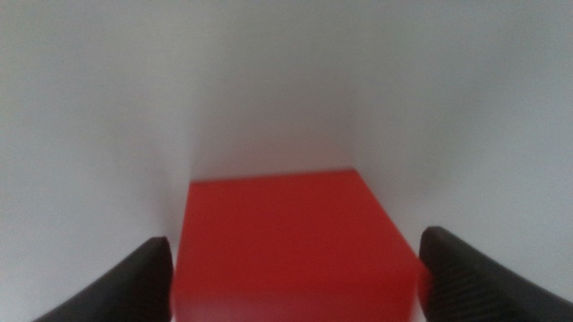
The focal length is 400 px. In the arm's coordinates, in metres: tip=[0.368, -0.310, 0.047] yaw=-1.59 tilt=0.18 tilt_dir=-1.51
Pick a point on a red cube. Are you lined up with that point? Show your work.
Red cube: at (291, 246)
Where the gripper would land: (303, 260)
Error right in the picture ≈ -0.005 m
Error up in the picture ≈ 0.014 m
Picture right, in the arm's axes = (cos(yaw), sin(yaw)) = (cos(-1.59), sin(-1.59)) = (-0.019, -1.000)
Picture up, in the arm's axes = (-sin(yaw), cos(yaw)) = (1.000, -0.019)
Move = error right × picture right + error up × picture up = -0.005 × (-0.019, -1.000) + 0.014 × (1.000, -0.019) = (0.014, 0.005) m
Target = tip + move = (0.368, -0.310) + (0.014, 0.005) = (0.382, -0.305) m
Distance to move = √(0.014² + 0.005²) = 0.015 m
Lined up (within 0.02 m)? 0.015 < 0.02, so yes
